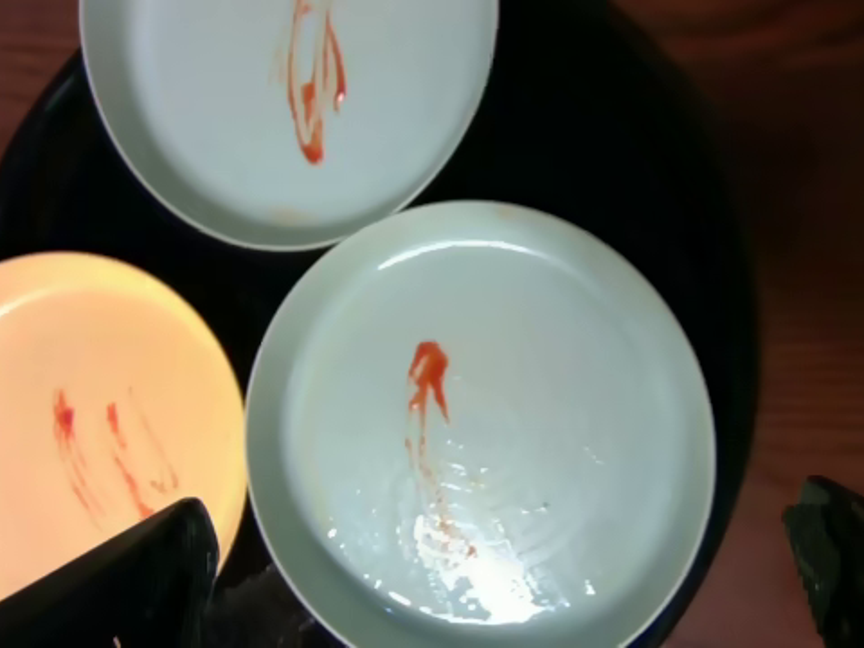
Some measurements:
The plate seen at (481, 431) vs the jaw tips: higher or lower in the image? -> higher
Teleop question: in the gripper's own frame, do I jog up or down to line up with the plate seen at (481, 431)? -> down
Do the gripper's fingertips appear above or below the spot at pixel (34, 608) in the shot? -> above
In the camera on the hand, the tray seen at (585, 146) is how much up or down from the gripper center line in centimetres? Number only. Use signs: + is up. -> 3.8
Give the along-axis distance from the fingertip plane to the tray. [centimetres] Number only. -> 17.3
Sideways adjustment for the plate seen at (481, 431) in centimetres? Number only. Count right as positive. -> -0.3
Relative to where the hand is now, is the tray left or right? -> right
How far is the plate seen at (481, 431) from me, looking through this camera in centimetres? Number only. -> 24.0
